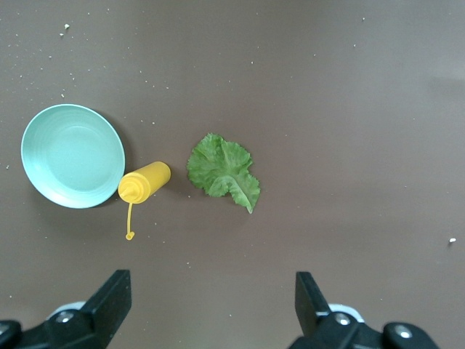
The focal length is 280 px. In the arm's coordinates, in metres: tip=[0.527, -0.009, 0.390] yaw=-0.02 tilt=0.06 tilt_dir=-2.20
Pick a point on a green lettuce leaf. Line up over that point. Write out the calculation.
Green lettuce leaf: pixel (219, 163)
Where the gripper would land: (233, 174)
Error right in the picture ≈ -0.027 m
Error up in the picture ≈ 0.021 m
Picture right, in the arm's axes = (cos(yaw), sin(yaw)) = (cos(-0.02), sin(-0.02)) = (1.000, -0.020)
Picture up, in the arm's axes = (-sin(yaw), cos(yaw)) = (0.020, 1.000)
Move = error right * picture right + error up * picture up = -0.027 * (1.000, -0.020) + 0.021 * (0.020, 1.000) = (-0.027, 0.022) m
Target = tip + move = (0.527, -0.009) + (-0.027, 0.022) = (0.500, 0.013) m
Distance to move = sqrt((-0.027)^2 + 0.022^2) = 0.035 m
Already lined up (within 0.02 m)? 0.035 >= 0.02, so no
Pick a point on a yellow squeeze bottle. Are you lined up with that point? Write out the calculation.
Yellow squeeze bottle: pixel (139, 185)
Where the gripper would land: (233, 174)
Error right in the picture ≈ -0.131 m
Error up in the picture ≈ 0.007 m (measured parallel to the ground, though from here the point appears below the landing spot)
Picture right, in the arm's axes = (cos(yaw), sin(yaw)) = (cos(-0.02), sin(-0.02)) = (1.000, -0.020)
Picture up, in the arm's axes = (-sin(yaw), cos(yaw)) = (0.020, 1.000)
Move = error right * picture right + error up * picture up = -0.131 * (1.000, -0.020) + 0.007 * (0.020, 1.000) = (-0.131, 0.010) m
Target = tip + move = (0.527, -0.009) + (-0.131, 0.010) = (0.396, 0.001) m
Distance to move = sqrt((-0.131)^2 + 0.010^2) = 0.131 m
Lined up (within 0.02 m)? 0.131 >= 0.02, so no
